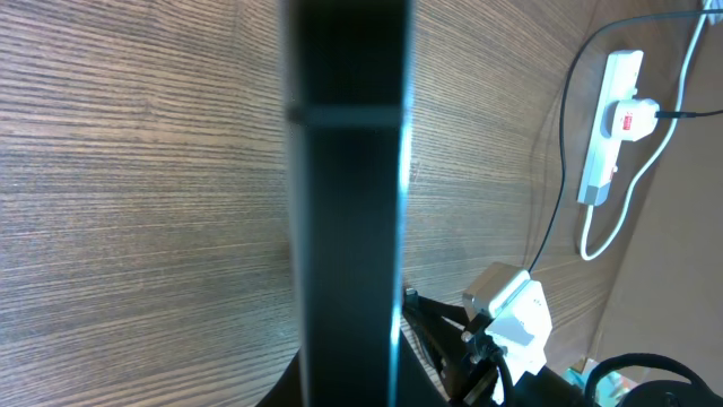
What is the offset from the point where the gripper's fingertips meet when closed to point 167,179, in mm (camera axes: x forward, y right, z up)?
(82, -93, 46)

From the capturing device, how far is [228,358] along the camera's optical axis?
22.9 cm

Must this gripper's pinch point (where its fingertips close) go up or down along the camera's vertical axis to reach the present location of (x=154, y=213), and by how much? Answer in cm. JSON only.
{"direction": "up", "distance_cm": 3.0}

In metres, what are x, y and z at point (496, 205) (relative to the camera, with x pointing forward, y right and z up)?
(0.383, 0.141, -0.001)

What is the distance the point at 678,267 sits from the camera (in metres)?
0.766

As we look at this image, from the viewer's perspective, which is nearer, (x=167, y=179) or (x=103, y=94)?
(x=103, y=94)

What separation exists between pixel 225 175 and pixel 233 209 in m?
0.020

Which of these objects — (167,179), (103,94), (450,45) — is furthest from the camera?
(450,45)

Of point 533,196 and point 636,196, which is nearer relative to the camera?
point 533,196

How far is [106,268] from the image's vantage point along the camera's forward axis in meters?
0.171

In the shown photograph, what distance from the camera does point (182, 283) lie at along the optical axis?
0.644 ft

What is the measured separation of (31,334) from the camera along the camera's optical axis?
6.30 inches

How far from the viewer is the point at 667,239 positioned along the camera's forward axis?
776 mm

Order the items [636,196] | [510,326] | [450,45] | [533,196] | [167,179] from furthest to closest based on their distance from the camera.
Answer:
[636,196] → [533,196] → [450,45] → [510,326] → [167,179]

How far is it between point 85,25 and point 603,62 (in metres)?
0.529

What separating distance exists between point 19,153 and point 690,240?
102.2cm

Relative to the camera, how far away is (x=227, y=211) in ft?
0.660

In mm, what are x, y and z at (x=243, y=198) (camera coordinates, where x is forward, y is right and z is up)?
(205, -66, 3)

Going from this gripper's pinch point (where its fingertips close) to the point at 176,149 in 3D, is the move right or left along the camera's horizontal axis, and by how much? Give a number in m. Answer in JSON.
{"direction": "left", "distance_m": 0.088}

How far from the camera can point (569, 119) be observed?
440 mm

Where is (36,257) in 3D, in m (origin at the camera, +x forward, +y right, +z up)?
(0.154, -0.138, -0.022)

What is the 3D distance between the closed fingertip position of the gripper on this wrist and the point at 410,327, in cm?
24.2

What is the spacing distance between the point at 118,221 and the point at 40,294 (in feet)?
0.141

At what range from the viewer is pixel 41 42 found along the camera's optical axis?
0.136 metres

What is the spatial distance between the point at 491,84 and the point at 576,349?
2.338 feet

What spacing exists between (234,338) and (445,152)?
0.691 feet

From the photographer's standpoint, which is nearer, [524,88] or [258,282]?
[258,282]
